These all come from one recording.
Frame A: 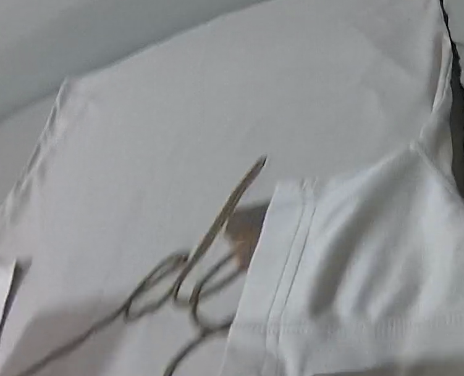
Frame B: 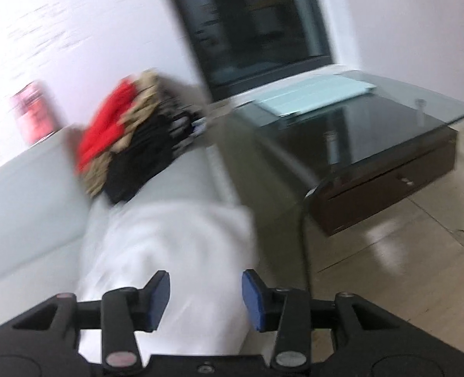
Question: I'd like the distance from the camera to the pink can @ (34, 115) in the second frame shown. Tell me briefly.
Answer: 0.592 meters or so.

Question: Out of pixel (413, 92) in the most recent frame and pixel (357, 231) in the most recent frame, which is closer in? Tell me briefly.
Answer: Pixel (413, 92) in the most recent frame is closest.

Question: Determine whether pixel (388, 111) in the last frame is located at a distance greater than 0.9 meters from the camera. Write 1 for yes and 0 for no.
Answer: 0

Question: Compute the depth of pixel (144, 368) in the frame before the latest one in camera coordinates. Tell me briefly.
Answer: Roughly 0.196 meters.

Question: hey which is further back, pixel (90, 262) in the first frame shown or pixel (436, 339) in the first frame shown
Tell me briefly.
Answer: My answer is pixel (90, 262) in the first frame shown.

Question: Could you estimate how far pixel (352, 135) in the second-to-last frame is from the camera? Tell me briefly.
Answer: Roughly 0.265 meters.

